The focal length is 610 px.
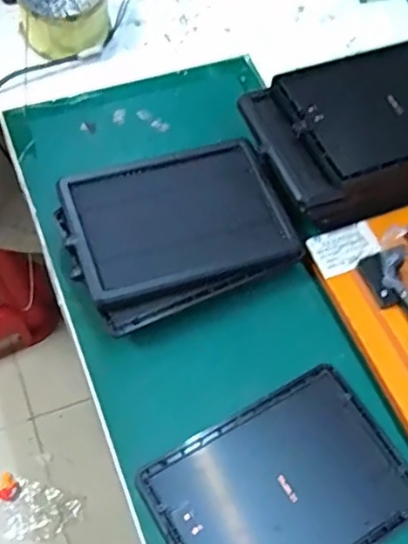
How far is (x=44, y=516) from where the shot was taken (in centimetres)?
107.2

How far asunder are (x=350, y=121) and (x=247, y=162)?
0.278 ft

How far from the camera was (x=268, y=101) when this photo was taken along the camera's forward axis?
19.76 inches

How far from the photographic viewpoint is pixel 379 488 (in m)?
0.41

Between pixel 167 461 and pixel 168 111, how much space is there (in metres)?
0.33

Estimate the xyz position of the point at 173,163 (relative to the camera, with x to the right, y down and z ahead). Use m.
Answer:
(-0.026, -0.088, 0.504)

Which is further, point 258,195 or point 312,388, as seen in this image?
point 258,195

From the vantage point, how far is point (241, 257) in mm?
463

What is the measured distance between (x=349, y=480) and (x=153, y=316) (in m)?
0.18

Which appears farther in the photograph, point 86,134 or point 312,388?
point 86,134

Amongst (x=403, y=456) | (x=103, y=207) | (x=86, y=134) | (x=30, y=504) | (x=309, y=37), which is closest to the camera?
(x=403, y=456)

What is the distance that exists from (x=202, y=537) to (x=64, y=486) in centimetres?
80.2

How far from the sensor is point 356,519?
0.40 m

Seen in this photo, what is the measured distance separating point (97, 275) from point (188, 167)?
12.4cm

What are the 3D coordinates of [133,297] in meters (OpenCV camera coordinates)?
(-0.050, 0.018, 0.435)

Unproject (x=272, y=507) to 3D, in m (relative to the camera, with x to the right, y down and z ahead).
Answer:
(0.046, 0.157, 0.401)

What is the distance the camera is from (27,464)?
3.686ft

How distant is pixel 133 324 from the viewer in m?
0.44

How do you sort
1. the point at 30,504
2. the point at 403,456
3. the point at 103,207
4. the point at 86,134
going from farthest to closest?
the point at 30,504
the point at 86,134
the point at 103,207
the point at 403,456

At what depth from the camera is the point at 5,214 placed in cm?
77.8

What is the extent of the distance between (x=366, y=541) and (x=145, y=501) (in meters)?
0.15

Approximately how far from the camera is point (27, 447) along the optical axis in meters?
1.14

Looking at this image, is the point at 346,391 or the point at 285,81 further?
the point at 285,81
